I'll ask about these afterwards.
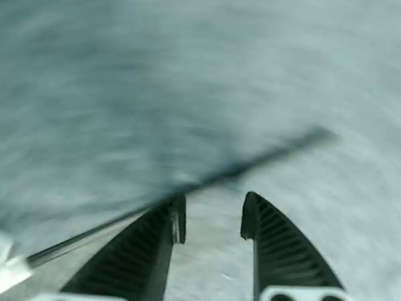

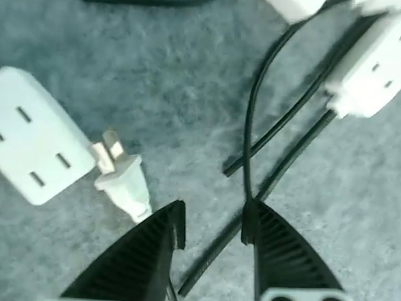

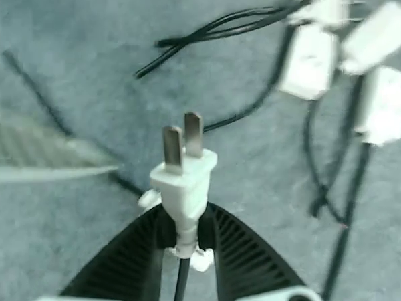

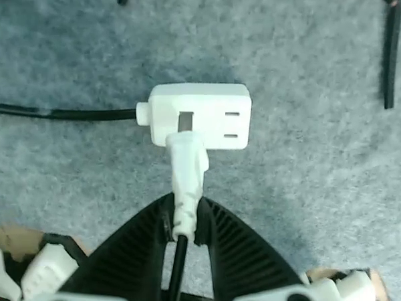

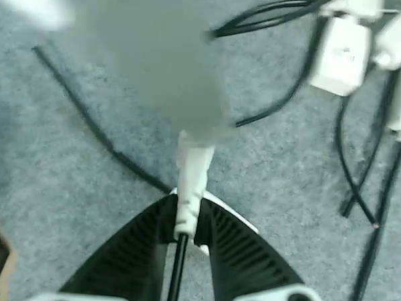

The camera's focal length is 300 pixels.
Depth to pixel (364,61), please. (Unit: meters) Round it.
0.20 m.
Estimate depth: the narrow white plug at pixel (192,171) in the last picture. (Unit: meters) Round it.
0.13 m.
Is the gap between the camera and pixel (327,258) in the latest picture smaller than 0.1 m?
No.
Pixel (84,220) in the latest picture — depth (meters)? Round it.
0.19 m.
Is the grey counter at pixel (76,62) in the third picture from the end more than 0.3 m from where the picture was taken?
No.
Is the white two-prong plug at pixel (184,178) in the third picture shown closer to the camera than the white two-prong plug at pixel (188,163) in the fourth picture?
Yes.
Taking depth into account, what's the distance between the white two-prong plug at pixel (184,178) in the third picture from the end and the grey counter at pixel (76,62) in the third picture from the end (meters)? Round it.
0.15 m.
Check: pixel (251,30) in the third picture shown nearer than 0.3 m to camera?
Yes.
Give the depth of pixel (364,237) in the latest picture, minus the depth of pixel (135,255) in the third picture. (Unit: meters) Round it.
0.10 m.
